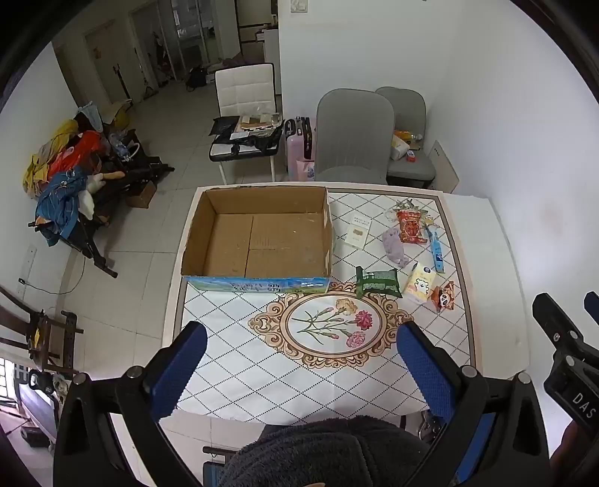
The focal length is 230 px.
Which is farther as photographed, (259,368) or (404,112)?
(404,112)

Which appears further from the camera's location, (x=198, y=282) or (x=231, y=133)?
(x=231, y=133)

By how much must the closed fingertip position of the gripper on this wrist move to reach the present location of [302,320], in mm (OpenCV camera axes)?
(1, 126, 416)

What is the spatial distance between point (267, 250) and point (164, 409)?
56.5cm

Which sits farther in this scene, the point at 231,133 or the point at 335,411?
the point at 231,133

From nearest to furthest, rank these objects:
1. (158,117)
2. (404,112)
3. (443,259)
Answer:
(443,259) → (404,112) → (158,117)

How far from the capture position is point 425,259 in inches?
24.41

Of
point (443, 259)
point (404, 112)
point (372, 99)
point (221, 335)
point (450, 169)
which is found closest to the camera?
point (221, 335)

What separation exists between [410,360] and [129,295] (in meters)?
1.794

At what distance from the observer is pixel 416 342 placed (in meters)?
0.095

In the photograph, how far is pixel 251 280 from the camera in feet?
1.588

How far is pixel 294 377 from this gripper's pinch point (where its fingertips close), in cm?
43.3

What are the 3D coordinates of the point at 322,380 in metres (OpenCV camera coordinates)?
(0.048, 0.293, 0.480)

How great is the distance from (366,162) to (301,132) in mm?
435

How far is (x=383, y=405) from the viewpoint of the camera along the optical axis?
444 mm

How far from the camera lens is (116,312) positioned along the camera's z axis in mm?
1242

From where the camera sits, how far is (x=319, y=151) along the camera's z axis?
1.089 meters

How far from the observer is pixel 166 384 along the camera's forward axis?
69mm

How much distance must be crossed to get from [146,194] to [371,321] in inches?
78.41

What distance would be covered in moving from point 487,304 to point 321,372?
571 mm

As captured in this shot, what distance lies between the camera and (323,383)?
18.77 inches

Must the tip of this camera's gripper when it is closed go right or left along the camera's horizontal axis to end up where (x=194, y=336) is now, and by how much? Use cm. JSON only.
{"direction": "left", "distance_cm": 5.2}

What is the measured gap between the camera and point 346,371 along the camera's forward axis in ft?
1.600

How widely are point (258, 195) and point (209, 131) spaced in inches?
83.20

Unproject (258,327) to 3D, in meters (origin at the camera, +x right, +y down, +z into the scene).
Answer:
(-0.107, 0.178, 0.537)

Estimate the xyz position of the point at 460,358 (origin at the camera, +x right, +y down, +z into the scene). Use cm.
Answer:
(44.5, 29.0, 48.4)

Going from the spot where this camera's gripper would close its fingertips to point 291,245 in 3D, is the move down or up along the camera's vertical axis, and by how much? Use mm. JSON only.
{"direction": "up", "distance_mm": 60}
